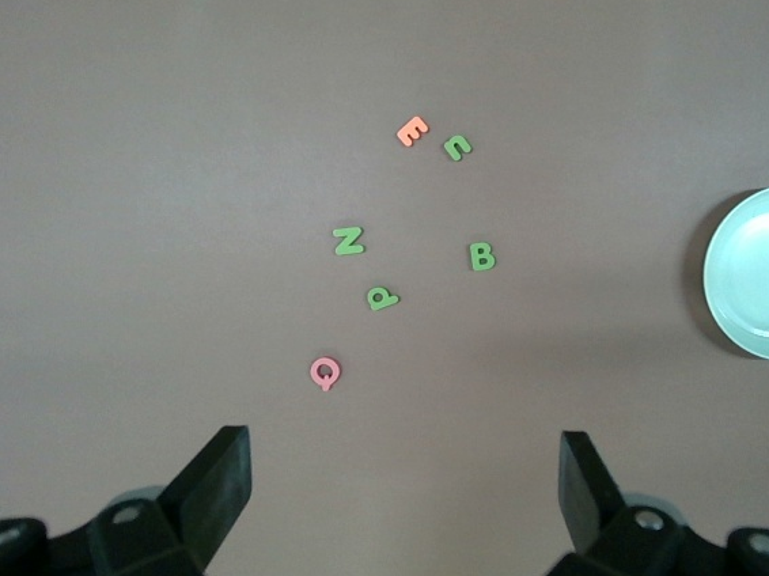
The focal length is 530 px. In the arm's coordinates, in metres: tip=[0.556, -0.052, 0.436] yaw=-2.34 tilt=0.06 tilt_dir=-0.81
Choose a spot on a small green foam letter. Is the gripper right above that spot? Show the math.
Small green foam letter: pixel (481, 250)
Going straight down, the gripper lands at: (430, 299)
Error right in the image: about 0.060 m
Error up in the image: about 0.055 m
Image right, in the arm's axes = (cos(yaw), sin(yaw)) = (cos(-2.34), sin(-2.34)) = (-0.696, -0.718)
Image up, in the arm's axes = (-sin(yaw), cos(yaw)) = (0.718, -0.696)
Move = error right * image right + error up * image up = 0.060 * (-0.696, -0.718) + 0.055 * (0.718, -0.696) = (-0.002, -0.081) m
New position = tip + move = (0.556, -0.052) + (-0.002, -0.081) = (0.554, -0.133) m
Length of the move = sqrt((-0.002)^2 + (-0.081)^2) = 0.081 m
Lined up (within 0.02 m)? 0.081 >= 0.02, so no
